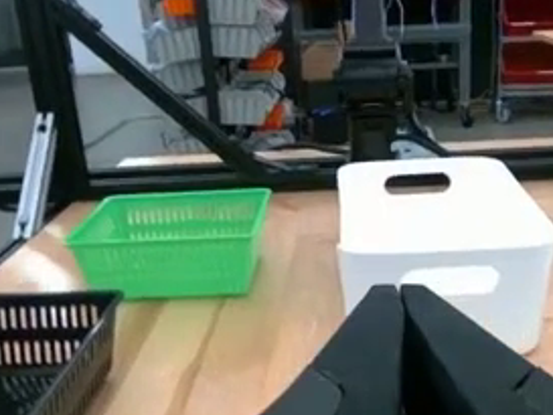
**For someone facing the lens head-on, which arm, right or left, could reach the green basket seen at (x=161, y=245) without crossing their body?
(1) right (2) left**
1

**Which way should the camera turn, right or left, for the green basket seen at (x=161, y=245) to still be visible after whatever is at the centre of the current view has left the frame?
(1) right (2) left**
2

